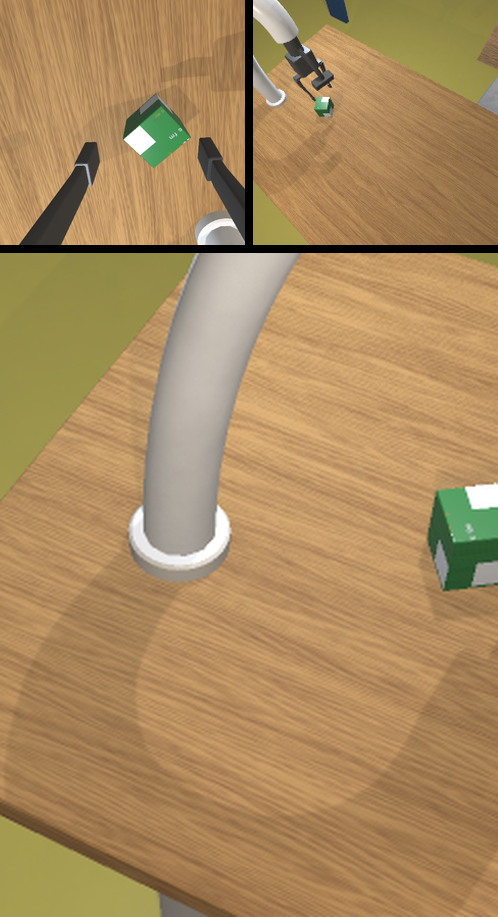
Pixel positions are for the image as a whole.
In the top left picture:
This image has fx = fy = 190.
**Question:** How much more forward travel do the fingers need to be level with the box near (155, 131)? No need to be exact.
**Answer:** 3 inches

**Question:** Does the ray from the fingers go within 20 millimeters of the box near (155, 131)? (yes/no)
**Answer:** no

